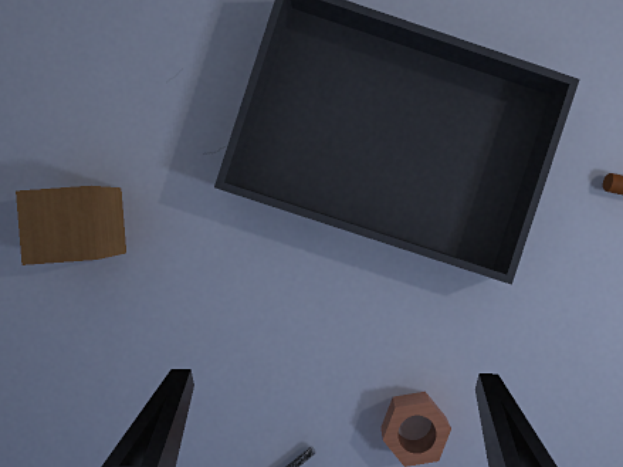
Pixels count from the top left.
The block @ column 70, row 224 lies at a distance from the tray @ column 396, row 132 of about 6.8 inches.
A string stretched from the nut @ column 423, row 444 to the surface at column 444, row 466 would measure 0.9 inches.
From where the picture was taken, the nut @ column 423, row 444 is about 11.9 inches away.
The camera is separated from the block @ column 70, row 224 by 11.0 inches.
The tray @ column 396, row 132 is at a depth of 11.8 inches.
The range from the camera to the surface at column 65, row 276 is 12.6 inches.
